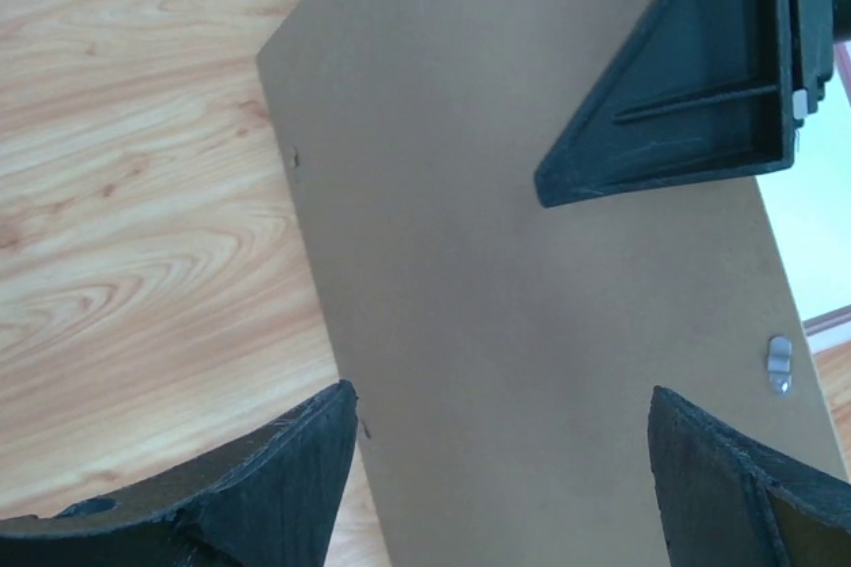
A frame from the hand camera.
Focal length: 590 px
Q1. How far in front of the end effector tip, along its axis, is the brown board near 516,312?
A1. 9.2 cm

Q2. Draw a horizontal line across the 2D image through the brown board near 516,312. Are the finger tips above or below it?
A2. below

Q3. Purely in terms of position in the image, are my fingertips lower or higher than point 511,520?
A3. higher

